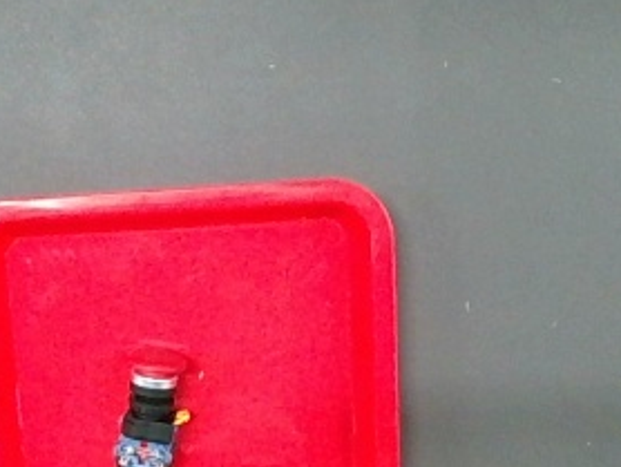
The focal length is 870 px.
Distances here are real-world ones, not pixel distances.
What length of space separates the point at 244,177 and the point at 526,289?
0.606 feet

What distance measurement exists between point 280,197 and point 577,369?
0.701 feet

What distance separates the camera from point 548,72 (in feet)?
1.78

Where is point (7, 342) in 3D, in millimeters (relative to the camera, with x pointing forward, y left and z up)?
(529, 193, -69)

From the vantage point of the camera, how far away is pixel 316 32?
1.758 feet

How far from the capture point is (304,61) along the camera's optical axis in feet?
1.76

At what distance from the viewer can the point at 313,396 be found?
54.5cm

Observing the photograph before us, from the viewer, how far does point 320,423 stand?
54.7 cm

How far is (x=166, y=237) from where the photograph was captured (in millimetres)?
535

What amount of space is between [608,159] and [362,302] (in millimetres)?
167

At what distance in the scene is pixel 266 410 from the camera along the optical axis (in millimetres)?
545

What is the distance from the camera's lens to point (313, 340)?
543 millimetres

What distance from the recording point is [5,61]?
0.53 meters

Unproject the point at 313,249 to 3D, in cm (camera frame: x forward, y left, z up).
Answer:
(53.9, -0.1, -1.1)

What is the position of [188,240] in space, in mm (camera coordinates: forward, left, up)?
(535, 76, -5)

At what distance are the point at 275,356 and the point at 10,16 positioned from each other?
10.41 inches

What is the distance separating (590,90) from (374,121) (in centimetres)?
12.6

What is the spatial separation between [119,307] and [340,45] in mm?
207
